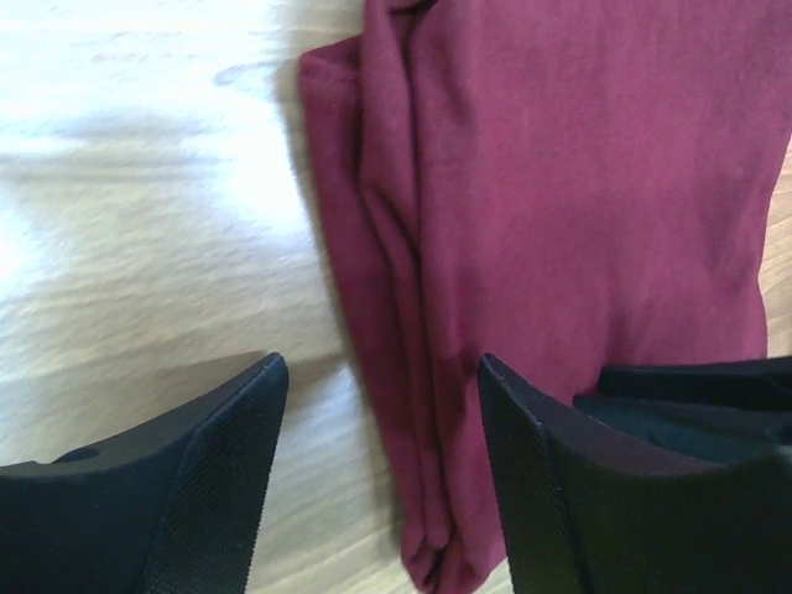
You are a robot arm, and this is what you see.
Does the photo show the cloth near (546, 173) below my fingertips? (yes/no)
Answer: no
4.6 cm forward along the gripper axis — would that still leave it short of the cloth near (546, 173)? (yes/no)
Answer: yes
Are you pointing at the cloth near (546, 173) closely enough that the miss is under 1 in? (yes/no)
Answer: no
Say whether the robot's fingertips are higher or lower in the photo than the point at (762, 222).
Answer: lower
